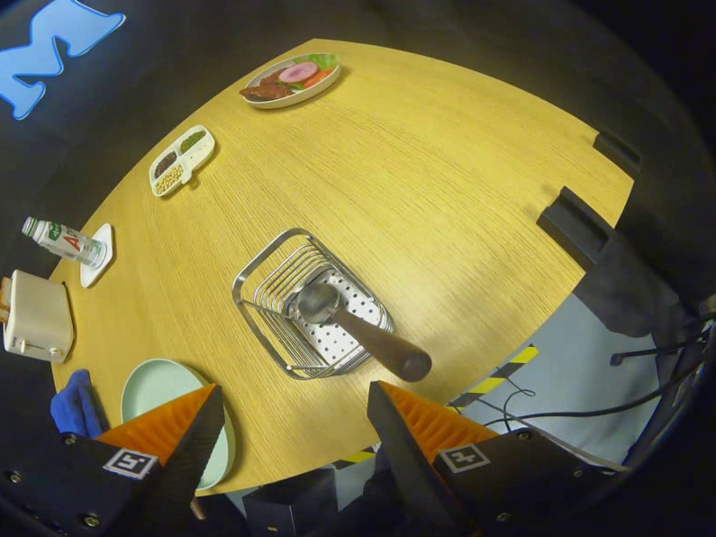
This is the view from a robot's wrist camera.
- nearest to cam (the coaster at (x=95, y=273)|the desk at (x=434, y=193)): the desk
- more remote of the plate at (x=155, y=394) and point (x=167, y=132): point (x=167, y=132)
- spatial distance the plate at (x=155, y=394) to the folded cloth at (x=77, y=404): 197 millimeters
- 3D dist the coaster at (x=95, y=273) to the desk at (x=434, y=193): 617 millimeters
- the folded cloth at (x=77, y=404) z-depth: 249 millimeters
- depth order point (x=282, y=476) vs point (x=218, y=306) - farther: point (x=218, y=306)
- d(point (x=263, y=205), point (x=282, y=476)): 345 millimeters
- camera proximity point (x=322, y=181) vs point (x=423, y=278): point (x=423, y=278)
